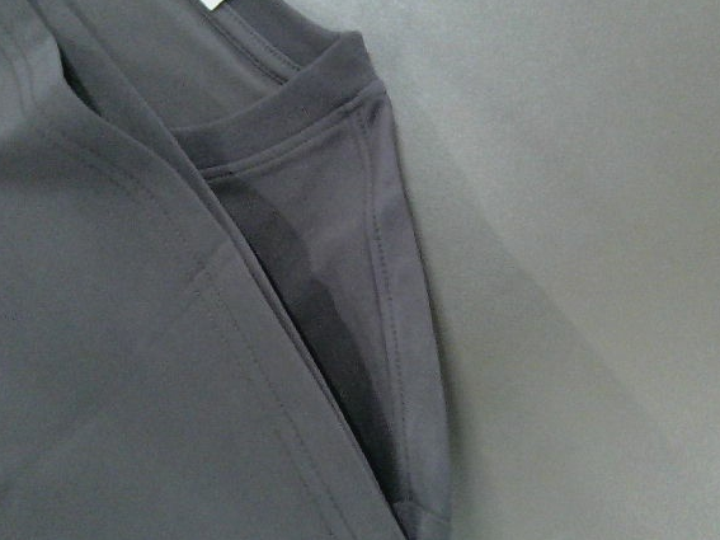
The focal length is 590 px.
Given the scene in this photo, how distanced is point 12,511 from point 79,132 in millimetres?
138

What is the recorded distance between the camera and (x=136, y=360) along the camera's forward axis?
211 mm

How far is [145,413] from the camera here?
0.204 meters

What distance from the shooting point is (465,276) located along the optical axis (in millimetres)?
200

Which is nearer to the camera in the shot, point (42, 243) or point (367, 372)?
point (367, 372)

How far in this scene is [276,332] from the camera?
0.200 meters

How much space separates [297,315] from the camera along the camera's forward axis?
0.212 meters

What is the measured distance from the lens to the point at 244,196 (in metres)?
0.224

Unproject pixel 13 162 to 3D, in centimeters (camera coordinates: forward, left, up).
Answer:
(22.9, 13.5, 4.2)

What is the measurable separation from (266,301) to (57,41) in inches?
5.59

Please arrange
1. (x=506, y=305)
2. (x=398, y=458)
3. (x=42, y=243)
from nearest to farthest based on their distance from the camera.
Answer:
1. (x=398, y=458)
2. (x=506, y=305)
3. (x=42, y=243)

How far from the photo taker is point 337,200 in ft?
0.697

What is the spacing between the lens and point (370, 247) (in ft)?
0.669

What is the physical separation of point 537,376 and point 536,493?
40mm

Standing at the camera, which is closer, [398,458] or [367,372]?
[398,458]

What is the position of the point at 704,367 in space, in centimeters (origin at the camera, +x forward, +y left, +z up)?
(18.7, -11.1, -3.1)

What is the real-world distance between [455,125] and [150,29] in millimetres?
131

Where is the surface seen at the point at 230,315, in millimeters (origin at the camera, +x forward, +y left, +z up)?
(205, 45, -16)

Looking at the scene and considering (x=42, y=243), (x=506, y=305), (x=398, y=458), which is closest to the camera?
(x=398, y=458)

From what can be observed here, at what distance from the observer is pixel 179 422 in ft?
0.651

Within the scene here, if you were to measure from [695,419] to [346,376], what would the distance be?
11.4cm

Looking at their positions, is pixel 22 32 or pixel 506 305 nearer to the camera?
pixel 506 305

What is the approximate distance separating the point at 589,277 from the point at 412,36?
0.102 meters
